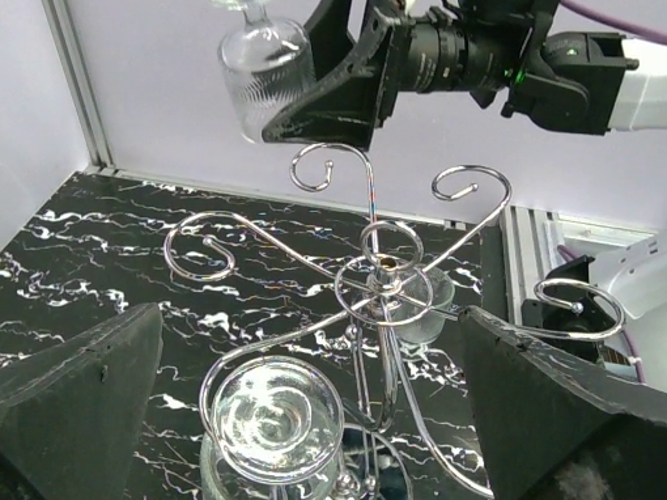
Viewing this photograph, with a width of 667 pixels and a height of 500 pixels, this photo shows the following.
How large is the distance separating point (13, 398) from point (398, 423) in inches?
21.59

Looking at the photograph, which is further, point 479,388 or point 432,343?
point 432,343

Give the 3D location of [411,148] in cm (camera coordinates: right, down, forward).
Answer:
(12.5, -16.4, 83.1)

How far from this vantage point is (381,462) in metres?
0.53

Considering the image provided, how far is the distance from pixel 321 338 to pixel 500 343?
551 millimetres

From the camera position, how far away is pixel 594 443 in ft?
0.26

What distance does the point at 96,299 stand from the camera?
26.79 inches

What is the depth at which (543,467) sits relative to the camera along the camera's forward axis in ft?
0.31

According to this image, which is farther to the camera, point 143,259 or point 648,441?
point 143,259

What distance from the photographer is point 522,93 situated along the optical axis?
15.44 inches

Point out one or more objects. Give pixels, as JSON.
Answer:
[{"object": "inverted glass", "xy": [270, 439]}]

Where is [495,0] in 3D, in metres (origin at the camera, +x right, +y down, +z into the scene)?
(0.115, -0.178, 0.368)

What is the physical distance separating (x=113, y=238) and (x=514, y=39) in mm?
620

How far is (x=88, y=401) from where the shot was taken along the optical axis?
0.10 metres

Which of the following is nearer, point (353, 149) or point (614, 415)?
point (614, 415)

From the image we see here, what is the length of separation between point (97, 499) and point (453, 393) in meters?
0.56

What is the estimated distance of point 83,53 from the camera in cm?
80.8

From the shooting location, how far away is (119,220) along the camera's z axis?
797 mm
